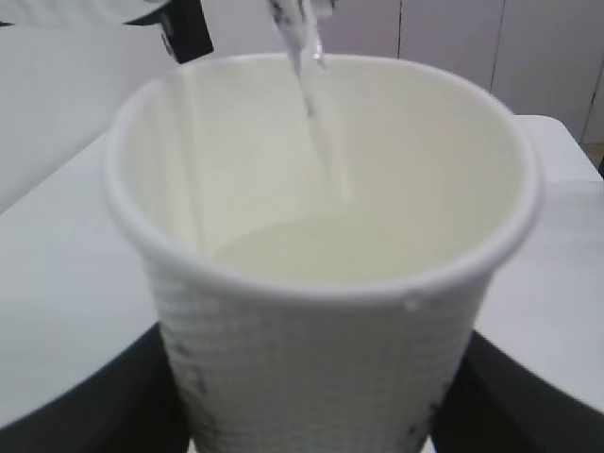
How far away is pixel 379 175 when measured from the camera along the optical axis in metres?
0.126

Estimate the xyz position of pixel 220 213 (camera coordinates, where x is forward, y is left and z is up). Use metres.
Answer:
(0.126, 0.022, -0.001)

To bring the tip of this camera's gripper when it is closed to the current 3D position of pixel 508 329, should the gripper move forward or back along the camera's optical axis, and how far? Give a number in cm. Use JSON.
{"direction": "forward", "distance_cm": 18.7}

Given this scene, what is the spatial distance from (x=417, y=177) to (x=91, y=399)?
8.5 cm

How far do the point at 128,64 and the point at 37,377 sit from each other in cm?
50.9

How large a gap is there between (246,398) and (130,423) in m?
0.019

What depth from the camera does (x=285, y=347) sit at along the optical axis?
0.064m

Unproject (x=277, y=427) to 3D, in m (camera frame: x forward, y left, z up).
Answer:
(0.076, 0.004, -0.035)

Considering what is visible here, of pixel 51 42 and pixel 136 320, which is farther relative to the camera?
pixel 51 42

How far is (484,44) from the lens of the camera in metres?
1.826

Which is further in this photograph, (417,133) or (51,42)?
(51,42)

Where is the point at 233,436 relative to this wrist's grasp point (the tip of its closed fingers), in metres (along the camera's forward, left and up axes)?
(-0.038, 0.014, -0.008)

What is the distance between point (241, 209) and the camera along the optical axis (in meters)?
0.130

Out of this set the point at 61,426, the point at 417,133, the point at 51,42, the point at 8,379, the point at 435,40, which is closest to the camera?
the point at 61,426

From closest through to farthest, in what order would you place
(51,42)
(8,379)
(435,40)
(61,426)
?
(61,426)
(8,379)
(51,42)
(435,40)

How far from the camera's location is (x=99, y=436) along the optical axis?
0.212 feet

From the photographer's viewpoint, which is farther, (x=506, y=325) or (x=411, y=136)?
(x=506, y=325)

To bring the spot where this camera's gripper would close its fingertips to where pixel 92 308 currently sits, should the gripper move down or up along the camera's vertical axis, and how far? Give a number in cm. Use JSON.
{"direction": "down", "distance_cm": 4.2}

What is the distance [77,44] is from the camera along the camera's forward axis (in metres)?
0.587

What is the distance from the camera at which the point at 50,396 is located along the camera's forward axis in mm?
289

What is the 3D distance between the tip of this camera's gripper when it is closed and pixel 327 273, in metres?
0.024

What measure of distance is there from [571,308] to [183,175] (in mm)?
307

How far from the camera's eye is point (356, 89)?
12.0 cm

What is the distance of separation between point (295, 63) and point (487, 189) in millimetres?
57

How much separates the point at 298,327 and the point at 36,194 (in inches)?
21.19

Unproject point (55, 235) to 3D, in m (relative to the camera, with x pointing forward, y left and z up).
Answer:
(0.443, 0.234, -0.023)

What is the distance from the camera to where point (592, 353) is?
28.9 centimetres
